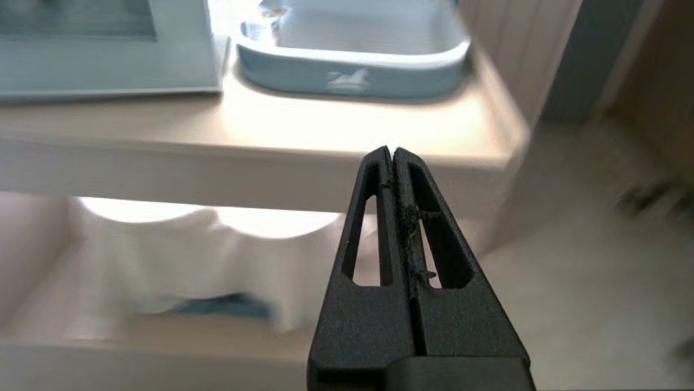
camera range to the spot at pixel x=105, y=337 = 81.9cm
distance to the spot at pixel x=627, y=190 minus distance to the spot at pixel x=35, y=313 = 97.2cm
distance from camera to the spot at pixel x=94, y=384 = 90.5cm
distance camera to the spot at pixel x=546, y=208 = 172.0cm
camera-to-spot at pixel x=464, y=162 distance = 46.4cm
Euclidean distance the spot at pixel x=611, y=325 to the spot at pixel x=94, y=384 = 147.4cm
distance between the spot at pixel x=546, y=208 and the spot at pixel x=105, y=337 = 159.4cm
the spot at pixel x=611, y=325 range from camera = 135.0cm
